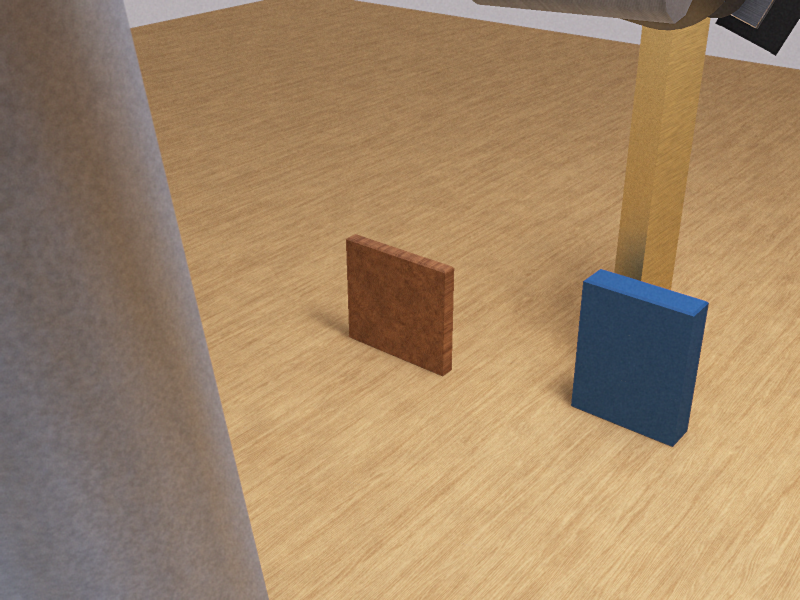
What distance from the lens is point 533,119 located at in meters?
3.610

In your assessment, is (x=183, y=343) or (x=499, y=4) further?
(x=499, y=4)

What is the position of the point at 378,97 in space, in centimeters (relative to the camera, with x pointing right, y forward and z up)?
(-8.8, 388.1, 82.7)

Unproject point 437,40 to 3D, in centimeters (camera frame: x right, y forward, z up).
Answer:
(18.8, 477.2, 130.3)

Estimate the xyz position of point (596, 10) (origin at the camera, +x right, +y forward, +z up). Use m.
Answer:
(0.071, 0.345, 0.105)

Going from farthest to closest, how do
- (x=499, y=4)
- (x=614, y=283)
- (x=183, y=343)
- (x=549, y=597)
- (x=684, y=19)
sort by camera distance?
1. (x=614, y=283)
2. (x=549, y=597)
3. (x=684, y=19)
4. (x=499, y=4)
5. (x=183, y=343)

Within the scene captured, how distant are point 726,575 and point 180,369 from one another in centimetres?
153.4

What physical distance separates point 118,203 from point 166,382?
1.13 inches

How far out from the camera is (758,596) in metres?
1.465

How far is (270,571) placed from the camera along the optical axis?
151.7 centimetres

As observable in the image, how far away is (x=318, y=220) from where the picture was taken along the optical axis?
276.4 cm

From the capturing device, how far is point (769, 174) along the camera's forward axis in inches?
121.26

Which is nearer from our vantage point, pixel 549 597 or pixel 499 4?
pixel 499 4

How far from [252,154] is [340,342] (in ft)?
4.354

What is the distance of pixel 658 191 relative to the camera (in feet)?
5.798

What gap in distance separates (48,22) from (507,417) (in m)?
1.823

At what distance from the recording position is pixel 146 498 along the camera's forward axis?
0.446 feet

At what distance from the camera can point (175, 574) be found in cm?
14.7

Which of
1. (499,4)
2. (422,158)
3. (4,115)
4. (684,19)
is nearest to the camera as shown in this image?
(4,115)

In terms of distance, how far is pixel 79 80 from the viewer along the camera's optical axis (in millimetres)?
107

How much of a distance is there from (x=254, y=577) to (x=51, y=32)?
10.7cm

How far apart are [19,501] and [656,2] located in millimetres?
274

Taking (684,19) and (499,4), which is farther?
(684,19)
